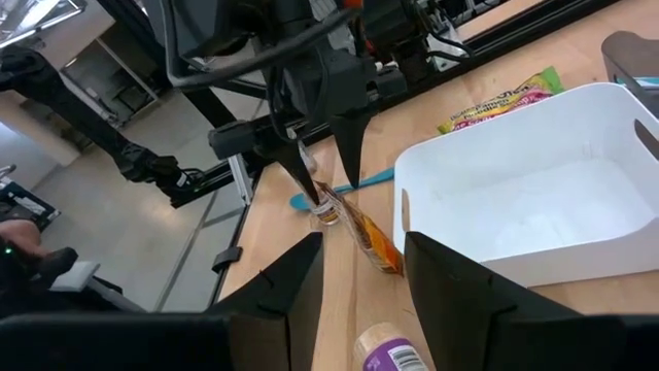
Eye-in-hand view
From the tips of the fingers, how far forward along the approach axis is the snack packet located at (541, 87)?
30.3 centimeters more.
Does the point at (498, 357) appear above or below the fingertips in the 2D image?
The point at (498, 357) appears below the fingertips in the 2D image.
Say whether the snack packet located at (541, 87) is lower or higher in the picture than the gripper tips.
In the picture, the snack packet located at (541, 87) appears higher than the gripper tips.
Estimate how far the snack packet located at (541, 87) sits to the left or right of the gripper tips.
About 23.3 centimeters right, I think.
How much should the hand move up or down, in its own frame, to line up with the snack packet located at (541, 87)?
Move 3.1 centimeters up.
